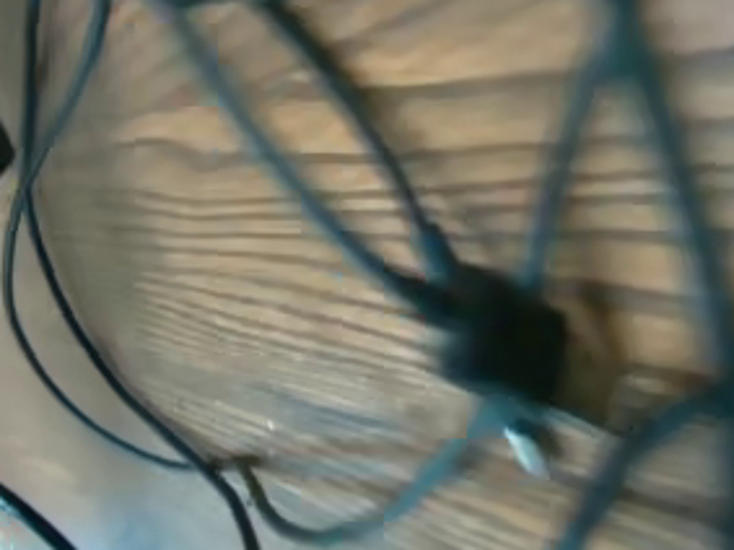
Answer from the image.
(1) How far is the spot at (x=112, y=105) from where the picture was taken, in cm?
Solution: 23.2 centimetres
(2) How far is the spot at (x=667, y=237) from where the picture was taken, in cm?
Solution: 10.8 centimetres
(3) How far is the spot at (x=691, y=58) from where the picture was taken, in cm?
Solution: 9.8 centimetres
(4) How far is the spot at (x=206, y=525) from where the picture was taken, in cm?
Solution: 29.3 centimetres
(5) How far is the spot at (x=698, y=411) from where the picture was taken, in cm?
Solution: 11.3 centimetres
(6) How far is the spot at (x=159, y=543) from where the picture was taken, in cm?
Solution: 34.7 centimetres
